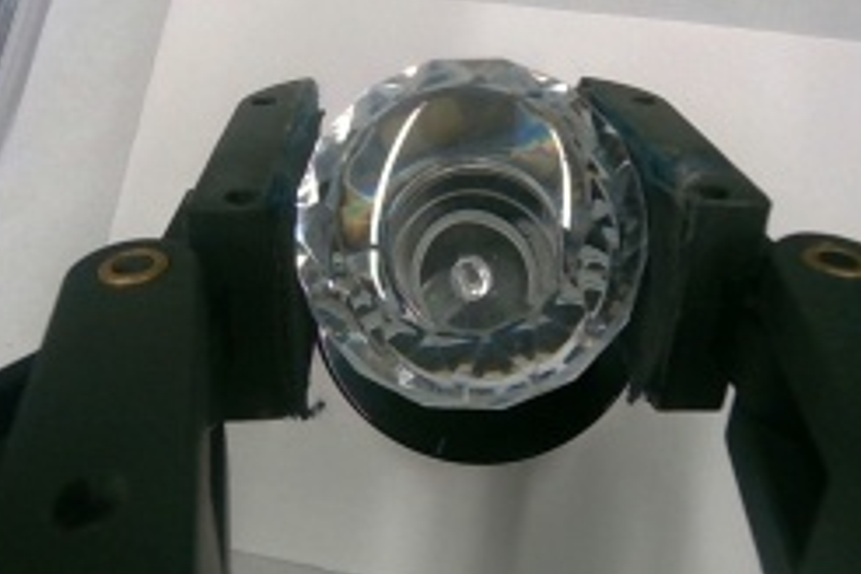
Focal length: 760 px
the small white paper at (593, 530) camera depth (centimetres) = 12.3
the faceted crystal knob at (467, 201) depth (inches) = 3.7
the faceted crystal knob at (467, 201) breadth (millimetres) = 40
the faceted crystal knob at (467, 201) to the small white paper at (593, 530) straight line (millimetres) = 66
